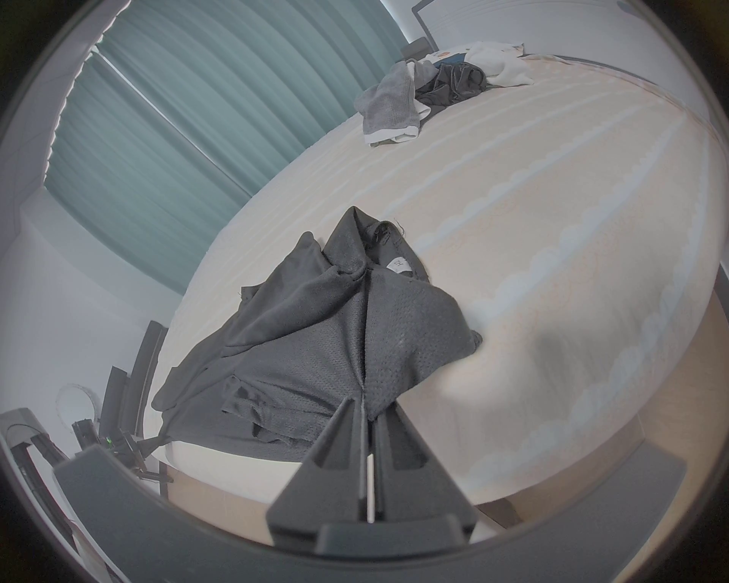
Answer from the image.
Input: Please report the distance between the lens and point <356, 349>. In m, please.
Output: 0.119 meters
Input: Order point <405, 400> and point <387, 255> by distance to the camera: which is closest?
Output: point <405, 400>
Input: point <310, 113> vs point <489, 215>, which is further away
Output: point <310, 113>
